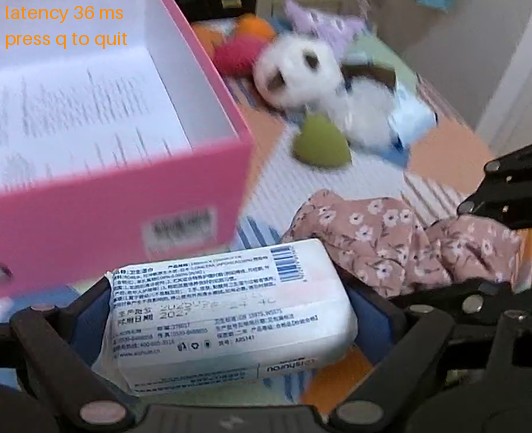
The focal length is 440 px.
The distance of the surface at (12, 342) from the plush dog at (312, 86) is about 14 inches.
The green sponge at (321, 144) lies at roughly 15 inches from the camera.
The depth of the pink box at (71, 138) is 14 inches.
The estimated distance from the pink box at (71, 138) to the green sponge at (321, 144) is 9 inches.
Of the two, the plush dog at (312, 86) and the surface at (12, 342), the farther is the plush dog at (312, 86).
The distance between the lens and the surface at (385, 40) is 52 inches.
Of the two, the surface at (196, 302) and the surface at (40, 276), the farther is the surface at (40, 276).
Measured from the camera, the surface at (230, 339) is 5 inches away.
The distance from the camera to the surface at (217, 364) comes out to 5 inches.
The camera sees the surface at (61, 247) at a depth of 9 inches.
